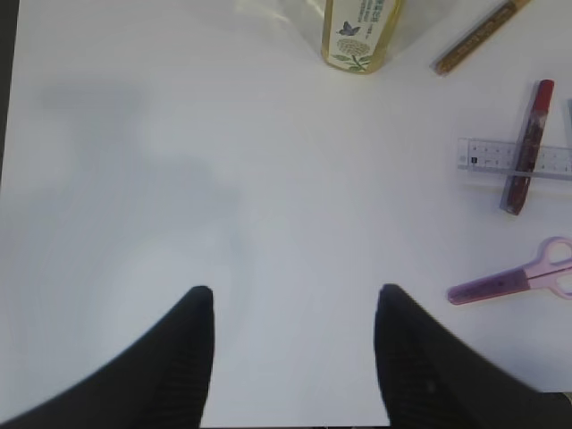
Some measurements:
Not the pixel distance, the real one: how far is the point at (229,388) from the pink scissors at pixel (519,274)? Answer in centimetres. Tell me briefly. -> Around 27.1 cm.
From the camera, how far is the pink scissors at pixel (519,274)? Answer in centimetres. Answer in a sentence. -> It's 38.7 cm away.
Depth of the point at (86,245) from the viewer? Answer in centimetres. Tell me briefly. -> Approximately 40.6 cm.
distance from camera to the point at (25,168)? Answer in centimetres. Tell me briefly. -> Approximately 42.1 cm.
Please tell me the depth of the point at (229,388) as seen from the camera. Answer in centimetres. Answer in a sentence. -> The depth is 38.1 cm.
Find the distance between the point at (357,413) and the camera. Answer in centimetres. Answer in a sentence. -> It's roughly 37.6 cm from the lens.
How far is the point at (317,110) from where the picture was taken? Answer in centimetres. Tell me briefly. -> Roughly 42.3 cm from the viewpoint.
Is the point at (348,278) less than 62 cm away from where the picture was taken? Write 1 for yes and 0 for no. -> 1
